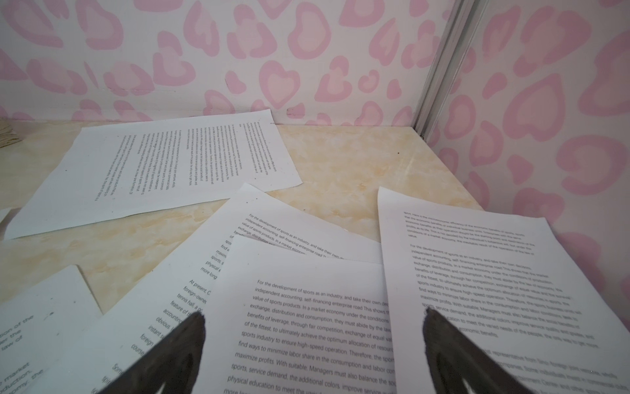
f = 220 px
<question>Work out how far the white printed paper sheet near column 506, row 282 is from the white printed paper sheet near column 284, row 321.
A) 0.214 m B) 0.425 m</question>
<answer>A) 0.214 m</answer>
